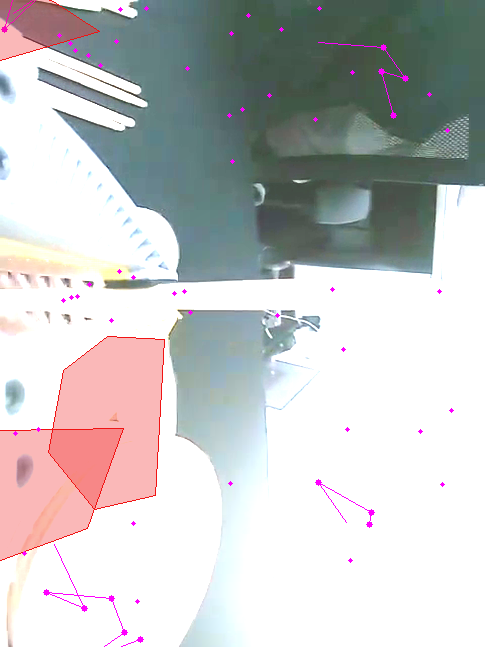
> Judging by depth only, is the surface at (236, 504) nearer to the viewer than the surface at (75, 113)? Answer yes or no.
no
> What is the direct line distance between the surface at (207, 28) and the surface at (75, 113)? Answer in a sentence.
I'd say 16.9 centimetres.
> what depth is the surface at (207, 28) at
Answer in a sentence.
I'd estimate 40.2 centimetres.
